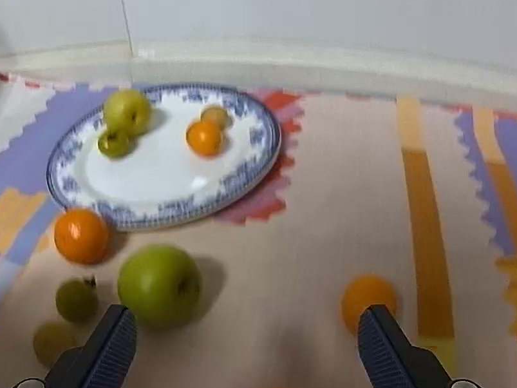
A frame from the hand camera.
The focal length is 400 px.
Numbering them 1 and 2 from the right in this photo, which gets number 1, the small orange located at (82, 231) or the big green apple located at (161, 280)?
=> the big green apple
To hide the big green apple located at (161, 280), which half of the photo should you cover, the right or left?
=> left
